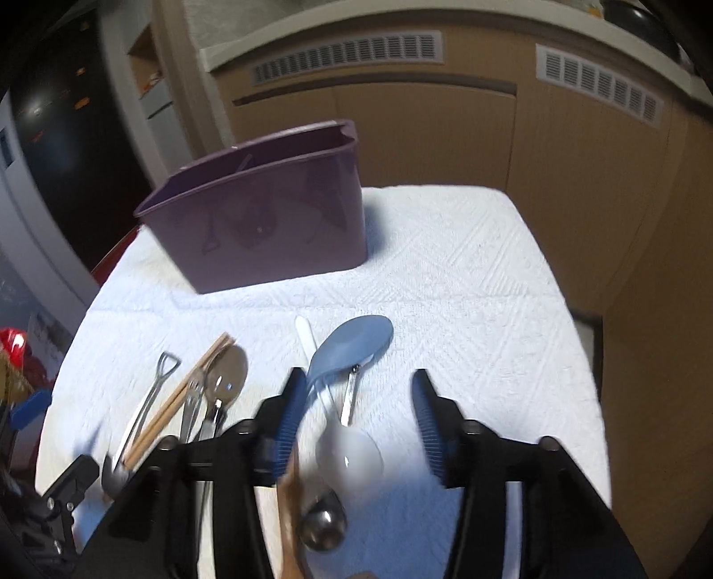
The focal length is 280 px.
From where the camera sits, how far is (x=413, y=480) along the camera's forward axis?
0.408ft

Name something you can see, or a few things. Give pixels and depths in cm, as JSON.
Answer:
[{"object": "blue spoon", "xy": [348, 347], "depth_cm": 15.4}, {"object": "metal spoon", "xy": [323, 520], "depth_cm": 11.3}, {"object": "white spoon", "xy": [348, 450], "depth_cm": 14.1}]

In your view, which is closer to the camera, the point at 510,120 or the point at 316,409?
the point at 316,409

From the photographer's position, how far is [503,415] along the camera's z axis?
138 mm

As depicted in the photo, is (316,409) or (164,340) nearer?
(316,409)

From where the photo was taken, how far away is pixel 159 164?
1.575 m

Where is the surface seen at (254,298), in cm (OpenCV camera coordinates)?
(-8.9, -0.4, 22.6)

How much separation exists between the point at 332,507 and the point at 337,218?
0.613 ft

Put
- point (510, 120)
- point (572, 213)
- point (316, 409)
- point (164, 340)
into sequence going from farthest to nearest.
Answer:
point (572, 213) → point (510, 120) → point (164, 340) → point (316, 409)

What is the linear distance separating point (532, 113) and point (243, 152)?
1.771ft

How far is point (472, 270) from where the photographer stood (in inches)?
8.37

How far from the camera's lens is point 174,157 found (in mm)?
1466

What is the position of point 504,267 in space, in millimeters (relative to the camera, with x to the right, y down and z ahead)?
(126, -30, 210)

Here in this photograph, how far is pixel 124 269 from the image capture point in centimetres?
30.9

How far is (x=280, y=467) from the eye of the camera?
70 mm

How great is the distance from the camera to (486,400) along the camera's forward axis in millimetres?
146

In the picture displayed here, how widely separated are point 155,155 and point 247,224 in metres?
2.298

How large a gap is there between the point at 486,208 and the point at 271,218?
0.223 metres
